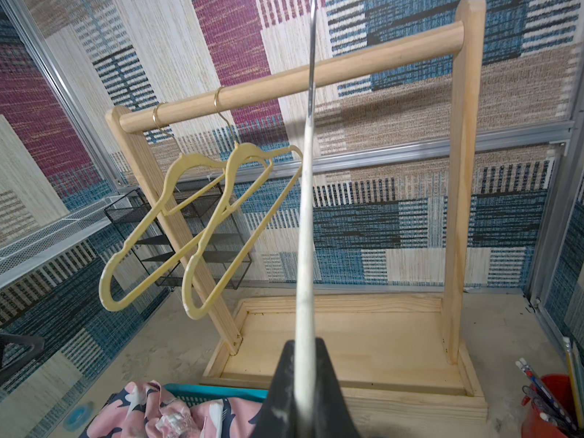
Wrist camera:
**Question:** Say whether pixel (64, 366) sits closer to the lens than pixel (356, 362) does.
**Answer:** No.

**Question:** Which of pixel (300, 421) or pixel (484, 258) is the shorter distance from the camera?
**Answer:** Pixel (300, 421).

**Question:** For this image, determine the depth of pixel (25, 257).
**Answer:** 64.0 cm.

**Question:** Checking: how far is pixel (93, 147) from my camera right now?
**Answer:** 81.7 cm.

**Question:** Is pixel (329, 143) more than 89 cm from where the picture was taken?
**Answer:** No.

**Question:** Measure pixel (300, 421) to pixel (25, 257), straight line.
**Answer:** 87.5 cm.

**Question:** Estimate the distance that separates pixel (93, 147) and pixel (484, 258).
**Answer:** 119.4 cm.

**Question:** How far is it from pixel (356, 362) over to pixel (64, 366)?
**Answer:** 81.7 cm.

